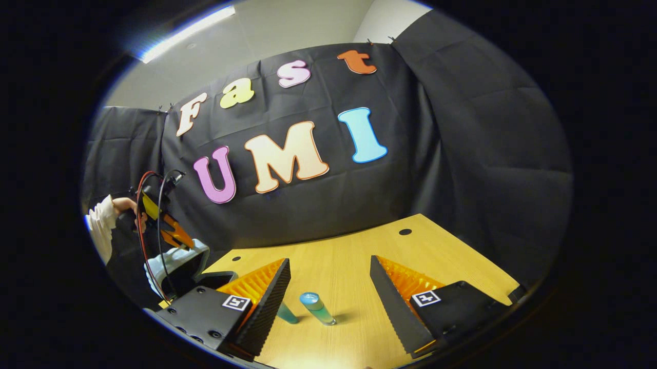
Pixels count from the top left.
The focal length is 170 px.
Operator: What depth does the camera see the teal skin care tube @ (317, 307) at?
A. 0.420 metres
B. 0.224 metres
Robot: B. 0.224 metres
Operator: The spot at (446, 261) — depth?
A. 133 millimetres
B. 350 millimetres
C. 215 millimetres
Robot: B. 350 millimetres
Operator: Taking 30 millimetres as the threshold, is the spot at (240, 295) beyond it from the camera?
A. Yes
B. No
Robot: A. Yes
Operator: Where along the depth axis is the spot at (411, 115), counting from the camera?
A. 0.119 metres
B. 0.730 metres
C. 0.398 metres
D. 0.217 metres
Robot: B. 0.730 metres
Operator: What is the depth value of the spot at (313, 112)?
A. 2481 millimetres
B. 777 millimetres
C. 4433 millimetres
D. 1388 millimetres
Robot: B. 777 millimetres
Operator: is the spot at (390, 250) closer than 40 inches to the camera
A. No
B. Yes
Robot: B. Yes
